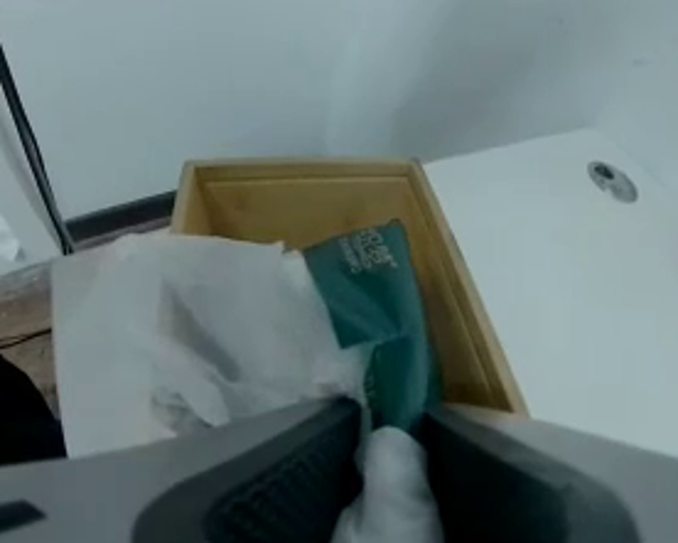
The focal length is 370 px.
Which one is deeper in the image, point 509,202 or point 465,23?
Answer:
Point 465,23.
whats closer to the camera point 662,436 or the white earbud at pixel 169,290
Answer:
Not in view.
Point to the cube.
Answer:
Not found.
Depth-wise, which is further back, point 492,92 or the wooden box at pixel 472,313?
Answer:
Point 492,92.
